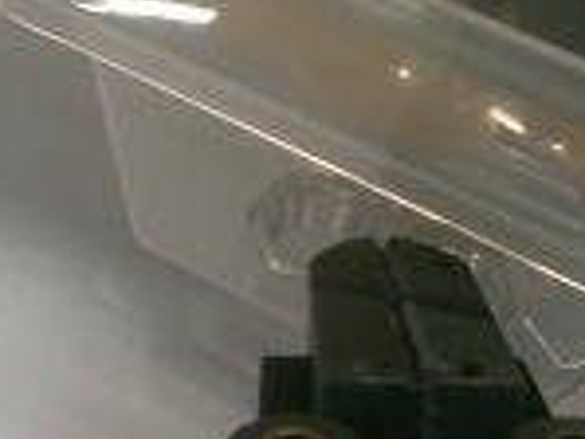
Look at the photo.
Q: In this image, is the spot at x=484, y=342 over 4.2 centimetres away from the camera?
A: yes
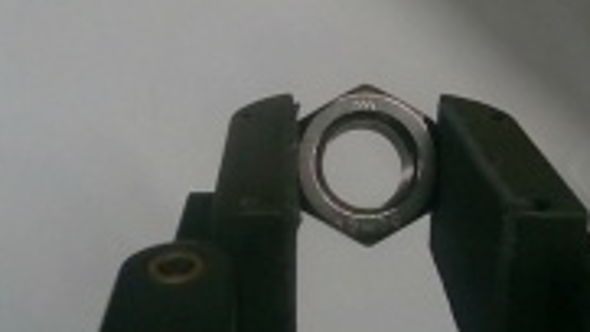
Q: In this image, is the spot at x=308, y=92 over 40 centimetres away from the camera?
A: no
